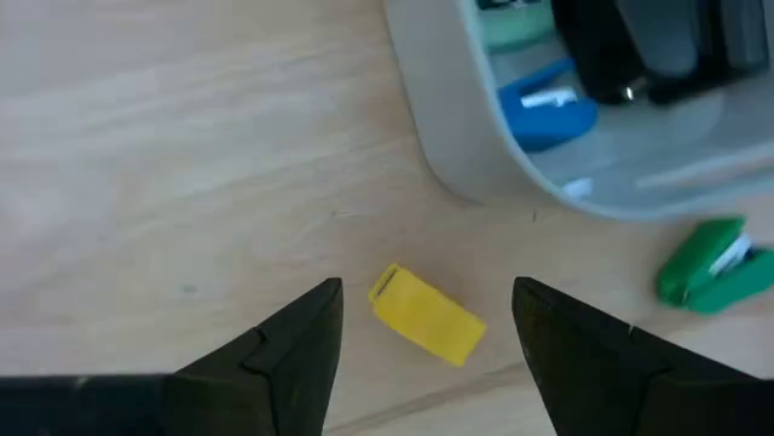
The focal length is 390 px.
Q1. Quick check: the small yellow remover @ x=426, y=316 or the green remover @ x=716, y=263, which is closer to the claw?
A1. small yellow remover

Q2. For the next grasp on the blue remover @ x=547, y=112, shift left or shift right?
A2. right

Q3. If the gripper moves 56 millimetres in the direction it points, is it still short of the blue remover @ x=547, y=112, or not? (Y/N)
A3. N

Q4. From the gripper's perspective, how far above or below its aim is the blue remover @ x=547, y=112? Use millimeters. Positive means up.
A4. 45

